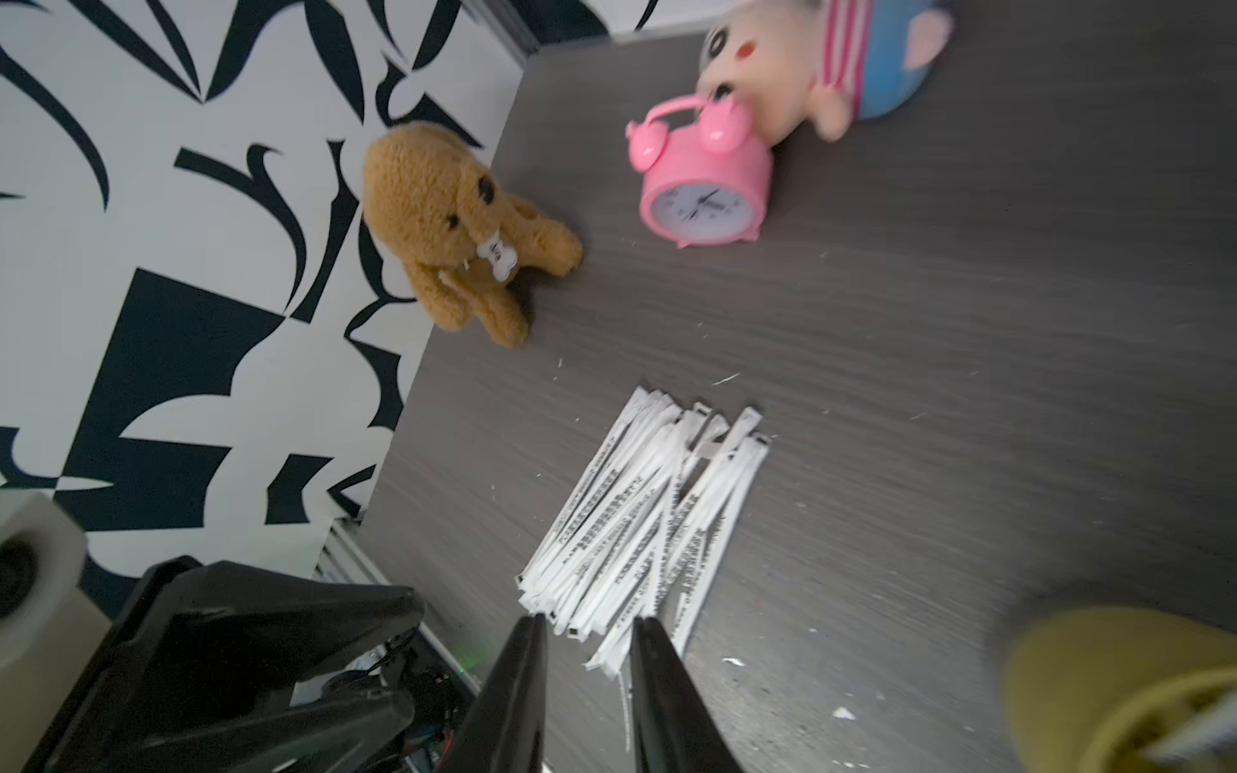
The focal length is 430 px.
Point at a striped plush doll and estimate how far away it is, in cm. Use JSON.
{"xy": [826, 60], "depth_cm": 31.5}
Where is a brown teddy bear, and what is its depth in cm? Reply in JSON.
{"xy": [461, 232], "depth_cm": 38.4}
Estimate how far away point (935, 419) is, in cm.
30.3
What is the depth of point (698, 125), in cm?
32.2
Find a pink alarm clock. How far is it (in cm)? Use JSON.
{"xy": [706, 165], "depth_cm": 31.9}
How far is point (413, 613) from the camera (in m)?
0.18
